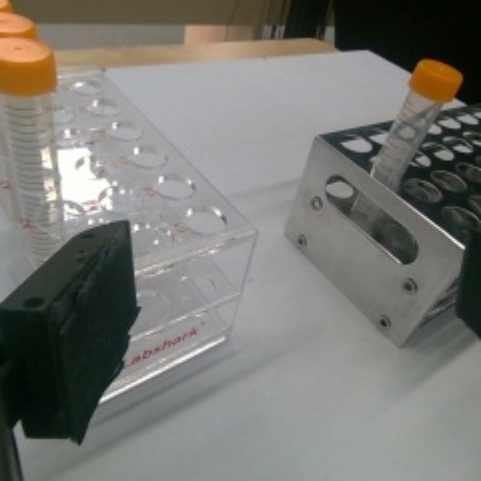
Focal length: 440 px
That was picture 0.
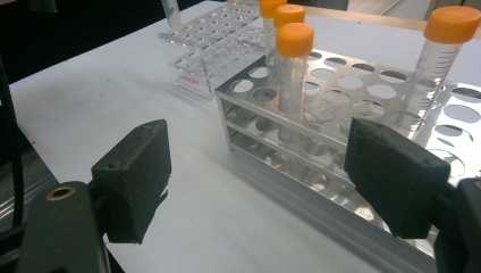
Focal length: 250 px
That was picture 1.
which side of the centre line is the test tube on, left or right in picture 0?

Left

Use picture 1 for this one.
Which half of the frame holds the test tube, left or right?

Right

